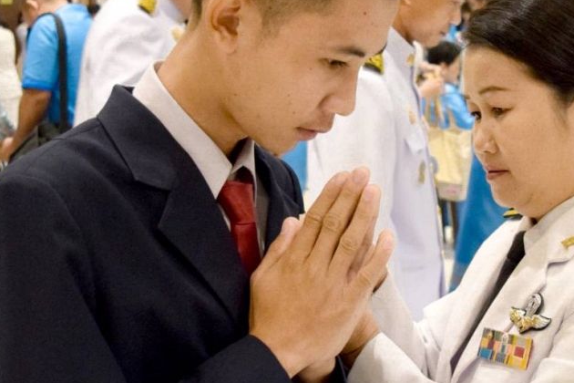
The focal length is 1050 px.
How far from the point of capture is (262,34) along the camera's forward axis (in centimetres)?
105

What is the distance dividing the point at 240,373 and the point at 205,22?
0.36 meters

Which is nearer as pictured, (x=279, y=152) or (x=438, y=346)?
(x=279, y=152)

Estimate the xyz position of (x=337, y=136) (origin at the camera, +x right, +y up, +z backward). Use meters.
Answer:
(0.13, 0.14, -2.62)

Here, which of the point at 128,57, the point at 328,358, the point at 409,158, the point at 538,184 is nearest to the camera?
the point at 328,358

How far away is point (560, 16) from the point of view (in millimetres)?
1378

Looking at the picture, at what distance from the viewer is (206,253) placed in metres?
1.00

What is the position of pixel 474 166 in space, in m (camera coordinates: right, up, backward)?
(0.68, 0.09, -3.77)

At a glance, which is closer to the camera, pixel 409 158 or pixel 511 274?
pixel 511 274

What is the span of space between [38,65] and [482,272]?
2.63 meters

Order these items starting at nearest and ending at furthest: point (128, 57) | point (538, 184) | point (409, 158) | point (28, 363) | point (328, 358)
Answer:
point (28, 363), point (328, 358), point (538, 184), point (409, 158), point (128, 57)

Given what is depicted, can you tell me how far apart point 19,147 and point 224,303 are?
301cm

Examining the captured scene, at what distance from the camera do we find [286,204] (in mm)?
1194

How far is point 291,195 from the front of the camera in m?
1.27

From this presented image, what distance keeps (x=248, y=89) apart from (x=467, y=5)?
9.84 meters

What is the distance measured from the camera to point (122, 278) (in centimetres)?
94

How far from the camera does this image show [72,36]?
3.89m

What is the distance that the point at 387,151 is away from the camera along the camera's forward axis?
2652mm

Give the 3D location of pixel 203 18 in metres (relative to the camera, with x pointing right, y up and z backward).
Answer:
(-0.08, 0.18, -1.09)

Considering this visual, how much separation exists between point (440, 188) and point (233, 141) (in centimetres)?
485

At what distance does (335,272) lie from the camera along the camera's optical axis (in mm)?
1007

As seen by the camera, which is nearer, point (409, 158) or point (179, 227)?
point (179, 227)

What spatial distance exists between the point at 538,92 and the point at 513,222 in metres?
0.31
